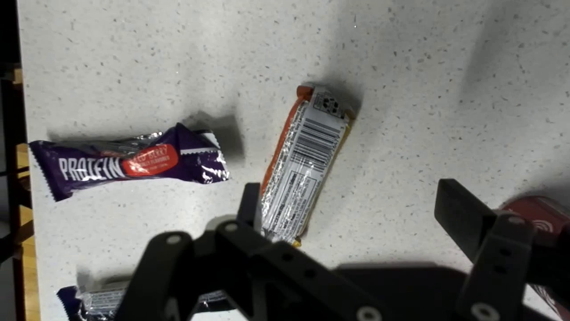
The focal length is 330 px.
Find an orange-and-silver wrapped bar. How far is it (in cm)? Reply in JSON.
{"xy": [303, 161], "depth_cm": 22.3}
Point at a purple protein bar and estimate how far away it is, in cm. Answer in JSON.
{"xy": [129, 162], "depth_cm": 21.9}
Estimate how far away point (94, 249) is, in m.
0.285
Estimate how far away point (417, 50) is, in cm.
22.1
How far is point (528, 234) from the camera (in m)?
0.101
